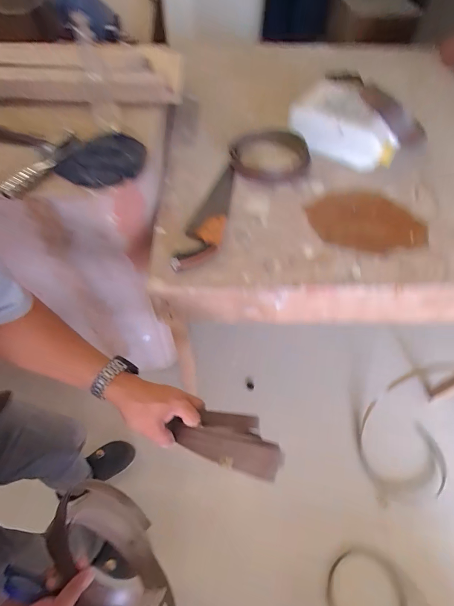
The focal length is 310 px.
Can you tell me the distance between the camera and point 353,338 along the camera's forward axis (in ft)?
3.40

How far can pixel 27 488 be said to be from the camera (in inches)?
40.19

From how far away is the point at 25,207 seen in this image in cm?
62.7

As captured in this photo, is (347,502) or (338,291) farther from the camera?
(347,502)

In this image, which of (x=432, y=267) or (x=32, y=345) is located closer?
(x=32, y=345)

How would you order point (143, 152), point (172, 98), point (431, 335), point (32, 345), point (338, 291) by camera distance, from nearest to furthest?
point (32, 345), point (338, 291), point (143, 152), point (172, 98), point (431, 335)

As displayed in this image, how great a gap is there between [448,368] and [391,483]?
0.45m

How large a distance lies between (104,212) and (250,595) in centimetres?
108.2

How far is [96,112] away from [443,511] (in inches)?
61.95

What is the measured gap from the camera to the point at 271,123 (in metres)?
0.94

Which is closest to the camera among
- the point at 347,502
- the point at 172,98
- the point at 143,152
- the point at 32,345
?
the point at 32,345

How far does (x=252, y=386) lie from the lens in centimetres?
122.6

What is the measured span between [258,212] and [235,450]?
491mm

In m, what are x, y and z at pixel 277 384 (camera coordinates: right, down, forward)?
(0.187, 0.306, 1.172)

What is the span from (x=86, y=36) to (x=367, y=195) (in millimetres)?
651

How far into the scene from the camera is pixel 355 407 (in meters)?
1.13

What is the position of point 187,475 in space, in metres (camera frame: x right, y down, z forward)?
(-0.140, 0.607, 1.102)

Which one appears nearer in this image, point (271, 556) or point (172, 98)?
point (172, 98)

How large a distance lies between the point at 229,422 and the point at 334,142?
77.3 centimetres

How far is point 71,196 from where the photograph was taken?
0.61 meters

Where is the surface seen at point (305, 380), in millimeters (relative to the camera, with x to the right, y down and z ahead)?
(285, 279, 1134)

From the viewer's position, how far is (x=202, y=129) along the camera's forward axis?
88.5 cm

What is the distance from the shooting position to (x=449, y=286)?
1.907 ft
